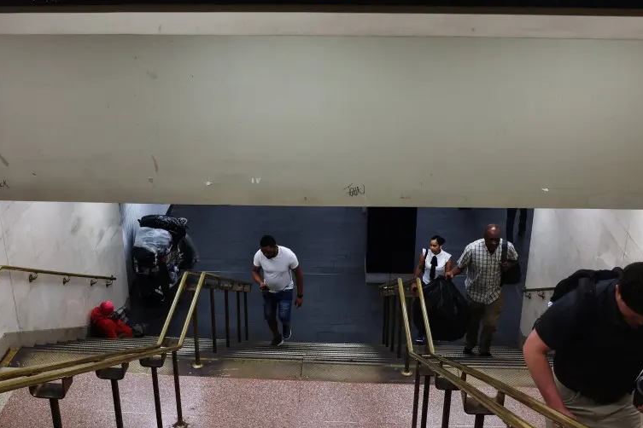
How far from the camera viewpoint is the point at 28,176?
16.0 feet

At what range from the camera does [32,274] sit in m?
7.12

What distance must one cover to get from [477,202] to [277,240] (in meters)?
6.37

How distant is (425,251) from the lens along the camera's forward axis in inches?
313

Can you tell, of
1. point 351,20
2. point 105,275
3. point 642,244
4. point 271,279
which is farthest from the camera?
point 105,275

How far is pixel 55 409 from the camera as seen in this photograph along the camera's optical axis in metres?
3.00

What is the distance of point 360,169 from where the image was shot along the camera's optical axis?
4948 millimetres

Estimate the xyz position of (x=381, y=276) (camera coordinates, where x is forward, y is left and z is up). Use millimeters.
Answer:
(10364, -836, -887)

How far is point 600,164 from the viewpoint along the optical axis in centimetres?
495

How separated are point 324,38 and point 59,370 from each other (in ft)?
8.49

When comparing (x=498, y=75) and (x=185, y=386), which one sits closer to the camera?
(x=498, y=75)

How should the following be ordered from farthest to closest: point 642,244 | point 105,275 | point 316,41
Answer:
point 105,275
point 642,244
point 316,41

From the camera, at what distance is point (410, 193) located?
5031mm

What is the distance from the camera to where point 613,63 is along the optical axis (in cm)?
463

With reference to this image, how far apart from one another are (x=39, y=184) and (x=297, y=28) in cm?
279

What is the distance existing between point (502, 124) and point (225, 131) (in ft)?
6.07

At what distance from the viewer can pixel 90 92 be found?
15.2 ft

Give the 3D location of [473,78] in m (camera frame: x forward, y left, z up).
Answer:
(4.65, -0.97, 0.88)

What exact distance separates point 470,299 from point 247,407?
271cm

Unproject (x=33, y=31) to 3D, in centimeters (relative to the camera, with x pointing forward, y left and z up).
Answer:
(298, 127, 81)

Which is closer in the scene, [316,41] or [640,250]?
[316,41]

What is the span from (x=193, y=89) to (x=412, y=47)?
1.46m

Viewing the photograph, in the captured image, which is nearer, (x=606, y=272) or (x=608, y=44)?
(x=606, y=272)
